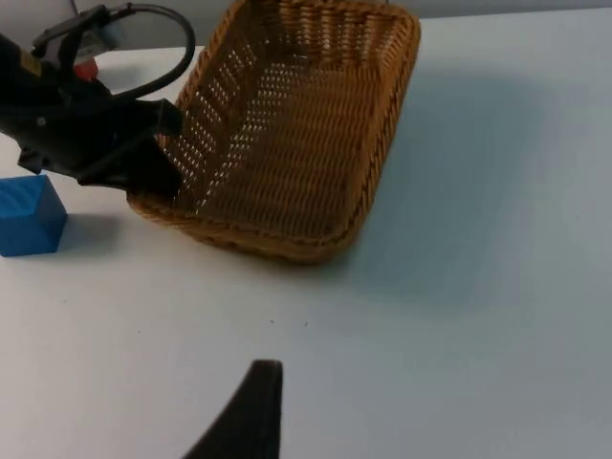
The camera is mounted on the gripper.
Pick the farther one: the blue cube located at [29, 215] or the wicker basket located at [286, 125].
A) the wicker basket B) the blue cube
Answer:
A
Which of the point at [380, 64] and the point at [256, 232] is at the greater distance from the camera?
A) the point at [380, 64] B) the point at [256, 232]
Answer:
A
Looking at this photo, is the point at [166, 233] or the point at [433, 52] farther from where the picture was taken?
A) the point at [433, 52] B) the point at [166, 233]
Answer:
A
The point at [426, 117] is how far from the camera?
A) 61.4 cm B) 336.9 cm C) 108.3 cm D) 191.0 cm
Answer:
A
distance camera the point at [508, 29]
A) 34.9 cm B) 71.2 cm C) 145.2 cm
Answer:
B
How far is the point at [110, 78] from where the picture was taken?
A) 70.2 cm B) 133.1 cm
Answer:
A
